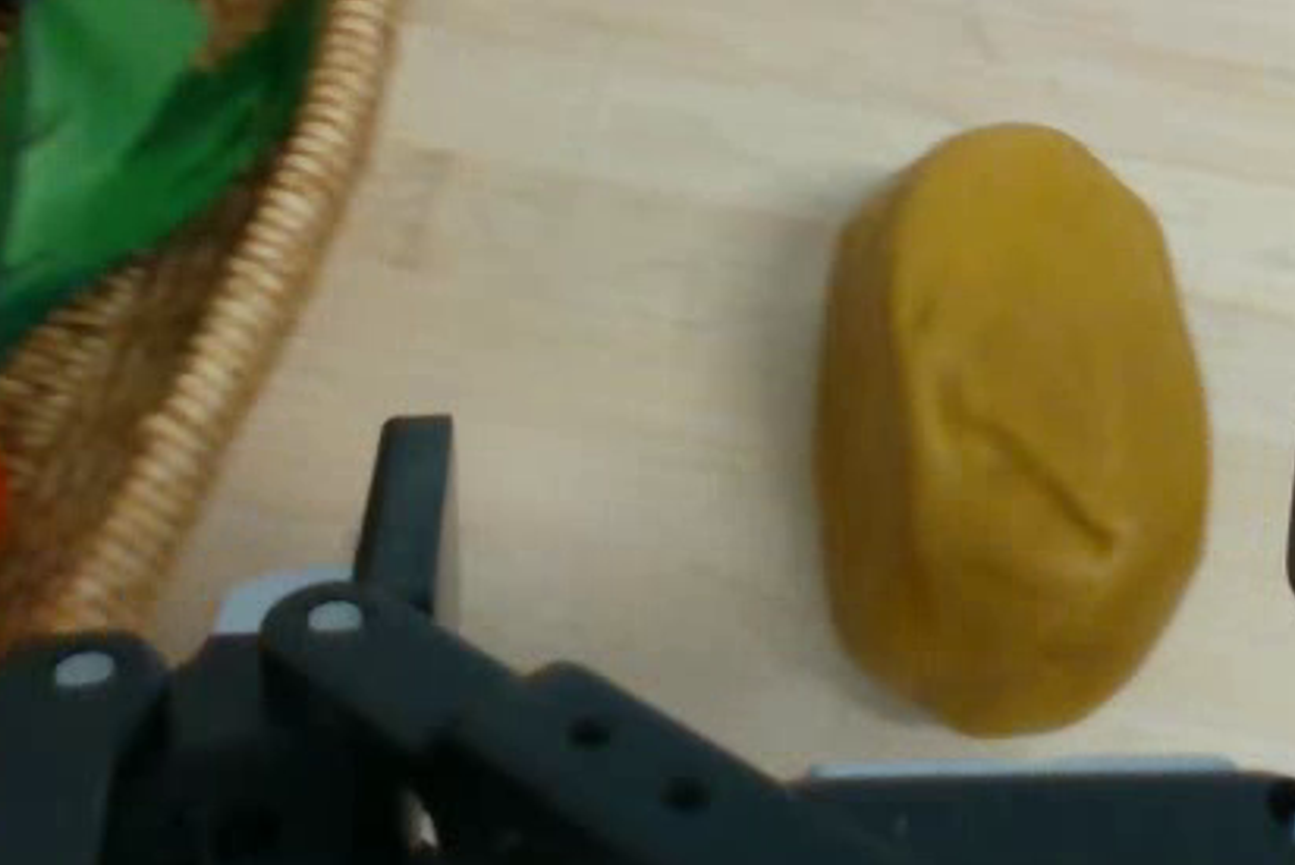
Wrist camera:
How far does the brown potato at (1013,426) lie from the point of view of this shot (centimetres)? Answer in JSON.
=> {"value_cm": 27.6}
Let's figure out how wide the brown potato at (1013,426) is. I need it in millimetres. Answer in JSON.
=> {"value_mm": 63}
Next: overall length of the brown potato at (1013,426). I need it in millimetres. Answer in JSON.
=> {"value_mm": 96}
